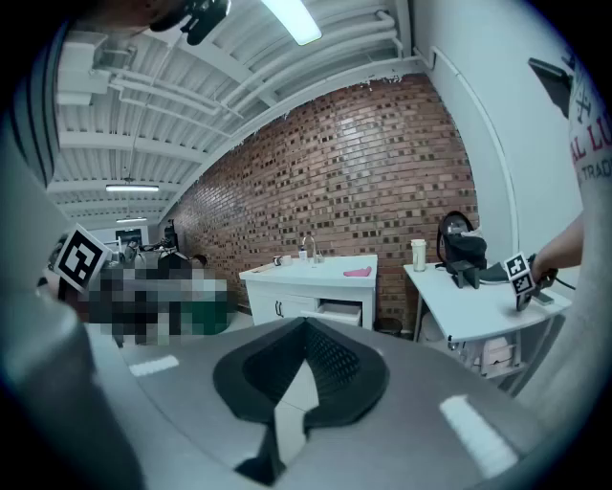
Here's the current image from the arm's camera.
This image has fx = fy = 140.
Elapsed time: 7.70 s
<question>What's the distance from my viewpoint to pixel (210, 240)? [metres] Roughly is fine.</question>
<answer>2.2</answer>
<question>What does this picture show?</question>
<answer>It is a fisheye view of a room with a brick wall, white tables and counters, and a dark gripper in the foreground.</answer>
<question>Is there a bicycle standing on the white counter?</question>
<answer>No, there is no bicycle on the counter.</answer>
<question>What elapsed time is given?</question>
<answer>7.70 s</answer>
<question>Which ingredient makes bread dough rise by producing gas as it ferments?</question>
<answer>Yeast</answer>
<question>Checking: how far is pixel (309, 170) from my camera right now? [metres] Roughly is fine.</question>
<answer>1.3</answer>
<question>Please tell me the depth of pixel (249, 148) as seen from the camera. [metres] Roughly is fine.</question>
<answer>1.6</answer>
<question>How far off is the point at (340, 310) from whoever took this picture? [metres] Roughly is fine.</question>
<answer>0.9</answer>
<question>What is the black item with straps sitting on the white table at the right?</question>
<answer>It looks like a backpack.</answer>
